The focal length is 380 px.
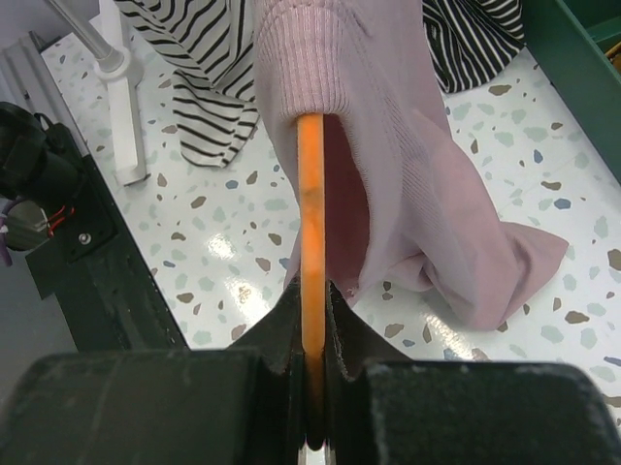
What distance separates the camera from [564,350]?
34.8 cm

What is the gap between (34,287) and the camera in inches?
17.90

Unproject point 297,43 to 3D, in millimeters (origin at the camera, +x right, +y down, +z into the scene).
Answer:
(-5, -45, 88)

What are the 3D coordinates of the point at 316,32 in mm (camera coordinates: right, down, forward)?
(0, -48, 88)

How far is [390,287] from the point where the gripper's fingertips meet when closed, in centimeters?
25.5

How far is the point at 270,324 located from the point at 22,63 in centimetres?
70.6

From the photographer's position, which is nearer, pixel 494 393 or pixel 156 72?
pixel 494 393

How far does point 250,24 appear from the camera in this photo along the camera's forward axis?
44.2cm

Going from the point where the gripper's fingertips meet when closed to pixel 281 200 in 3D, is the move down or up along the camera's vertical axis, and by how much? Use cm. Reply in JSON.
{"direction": "up", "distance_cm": 6.2}

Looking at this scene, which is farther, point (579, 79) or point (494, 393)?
point (579, 79)

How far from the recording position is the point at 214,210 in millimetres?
449

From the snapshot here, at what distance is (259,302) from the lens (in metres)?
0.409

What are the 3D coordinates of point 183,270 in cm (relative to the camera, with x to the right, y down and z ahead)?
(-15.3, 3.7, 43.4)

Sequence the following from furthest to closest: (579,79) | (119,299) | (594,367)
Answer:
(119,299) → (579,79) → (594,367)

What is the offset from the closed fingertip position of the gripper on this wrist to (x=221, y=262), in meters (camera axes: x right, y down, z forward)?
(-0.107, 0.009, 0.280)

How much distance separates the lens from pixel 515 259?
34.5 cm

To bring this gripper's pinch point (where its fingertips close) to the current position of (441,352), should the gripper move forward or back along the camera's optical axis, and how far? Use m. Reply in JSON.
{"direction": "forward", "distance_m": 0.216}

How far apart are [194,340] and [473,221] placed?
307 millimetres

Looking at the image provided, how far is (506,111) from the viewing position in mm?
423

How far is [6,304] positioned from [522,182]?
611 mm

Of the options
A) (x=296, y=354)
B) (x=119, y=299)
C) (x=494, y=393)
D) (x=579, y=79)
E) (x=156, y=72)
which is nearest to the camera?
(x=494, y=393)

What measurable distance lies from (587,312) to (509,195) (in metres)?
0.133

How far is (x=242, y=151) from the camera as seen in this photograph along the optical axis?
466mm

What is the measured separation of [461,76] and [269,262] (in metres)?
0.307

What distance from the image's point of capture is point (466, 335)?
36.6cm

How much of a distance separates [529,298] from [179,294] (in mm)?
364

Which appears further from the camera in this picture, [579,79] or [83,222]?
[83,222]
